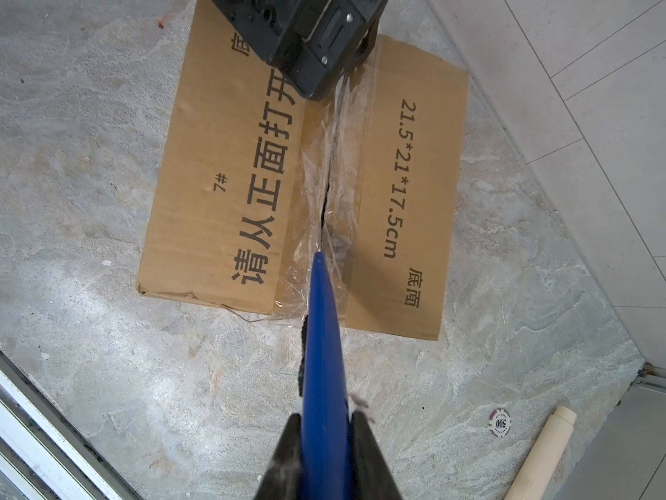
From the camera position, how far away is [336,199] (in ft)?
0.62

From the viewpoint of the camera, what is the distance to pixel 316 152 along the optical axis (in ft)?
0.63

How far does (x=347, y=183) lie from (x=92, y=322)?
32.2cm

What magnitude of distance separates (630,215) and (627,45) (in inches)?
8.88

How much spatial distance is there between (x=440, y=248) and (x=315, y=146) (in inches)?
4.39

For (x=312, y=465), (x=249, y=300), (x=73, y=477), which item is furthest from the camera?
(x=73, y=477)

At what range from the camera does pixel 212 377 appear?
32.8 centimetres

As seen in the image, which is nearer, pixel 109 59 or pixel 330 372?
pixel 330 372

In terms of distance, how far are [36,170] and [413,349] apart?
1.672ft

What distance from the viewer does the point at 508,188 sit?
1.609ft

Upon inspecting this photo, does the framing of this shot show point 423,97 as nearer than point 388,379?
Yes

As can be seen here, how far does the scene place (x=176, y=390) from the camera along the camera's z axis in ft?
1.03

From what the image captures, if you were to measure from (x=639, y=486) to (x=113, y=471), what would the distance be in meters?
0.78

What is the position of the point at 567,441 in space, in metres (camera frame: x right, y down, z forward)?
(0.397, 0.304, 0.473)

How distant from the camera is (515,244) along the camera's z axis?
0.48m

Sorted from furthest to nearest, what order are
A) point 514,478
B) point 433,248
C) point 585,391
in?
point 585,391 > point 514,478 > point 433,248

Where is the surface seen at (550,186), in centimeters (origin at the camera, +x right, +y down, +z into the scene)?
(38.4, -10.3, 52.4)

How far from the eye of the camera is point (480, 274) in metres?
0.46

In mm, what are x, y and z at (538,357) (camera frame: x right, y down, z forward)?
(342, 169, 473)

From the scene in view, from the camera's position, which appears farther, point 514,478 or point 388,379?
point 514,478

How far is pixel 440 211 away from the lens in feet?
0.70

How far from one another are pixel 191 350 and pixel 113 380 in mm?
86

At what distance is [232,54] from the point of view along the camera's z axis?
0.18 m
